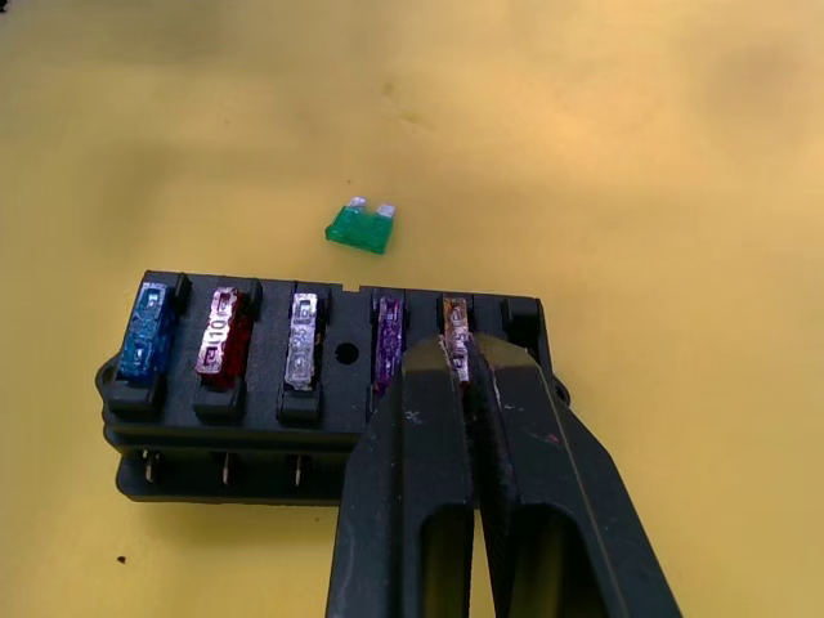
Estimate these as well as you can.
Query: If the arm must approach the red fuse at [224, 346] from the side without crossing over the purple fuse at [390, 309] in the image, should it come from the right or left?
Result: left
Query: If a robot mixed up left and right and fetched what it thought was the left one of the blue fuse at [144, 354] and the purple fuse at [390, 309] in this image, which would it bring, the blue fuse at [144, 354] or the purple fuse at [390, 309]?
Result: the purple fuse
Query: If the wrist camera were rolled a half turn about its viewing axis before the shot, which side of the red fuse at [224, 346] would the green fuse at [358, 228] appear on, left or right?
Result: left
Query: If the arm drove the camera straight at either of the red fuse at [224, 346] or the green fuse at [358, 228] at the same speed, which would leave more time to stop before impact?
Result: the green fuse
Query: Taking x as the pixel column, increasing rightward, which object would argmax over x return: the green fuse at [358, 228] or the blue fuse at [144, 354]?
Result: the green fuse
